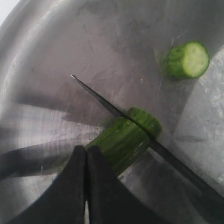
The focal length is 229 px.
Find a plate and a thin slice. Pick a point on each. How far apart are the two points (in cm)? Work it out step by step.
Plate: pixel (28, 56), depth ≈ 14.7 cm
Thin slice: pixel (146, 120), depth ≈ 13.4 cm
Offset across the image ≈ 8.2 cm
Depth offset = 14.7 - 13.4 = 1.3 cm
Distance = √(offset across the image² + depth offset²) = √(8.2² + 1.3²) = 8.3 cm
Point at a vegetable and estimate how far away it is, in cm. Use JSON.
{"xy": [122, 140], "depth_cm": 12.7}
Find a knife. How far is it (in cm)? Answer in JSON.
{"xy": [97, 99], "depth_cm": 15.3}
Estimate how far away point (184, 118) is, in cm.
16.4
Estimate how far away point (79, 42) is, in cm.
15.4
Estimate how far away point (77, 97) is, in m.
0.15
